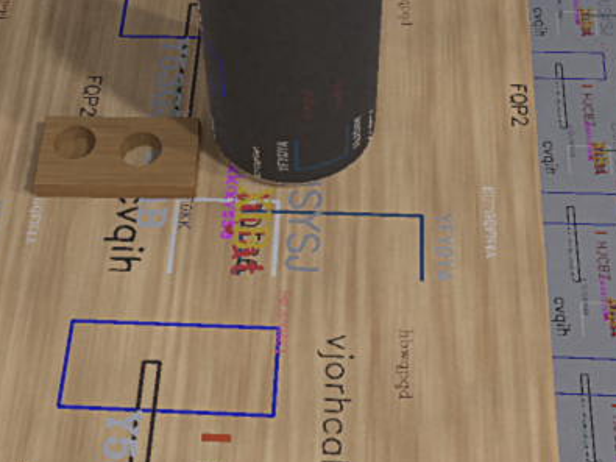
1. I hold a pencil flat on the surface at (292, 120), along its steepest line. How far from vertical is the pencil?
about 0°
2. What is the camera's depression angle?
about 56°
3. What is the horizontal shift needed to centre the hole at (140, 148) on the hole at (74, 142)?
about 27 millimetres
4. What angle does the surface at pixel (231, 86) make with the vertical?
about 0°
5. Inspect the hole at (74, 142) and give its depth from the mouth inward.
about 8 millimetres
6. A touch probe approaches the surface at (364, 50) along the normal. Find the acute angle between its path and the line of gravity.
about 90°
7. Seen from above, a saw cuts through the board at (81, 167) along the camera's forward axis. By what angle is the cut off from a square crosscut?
about 2°
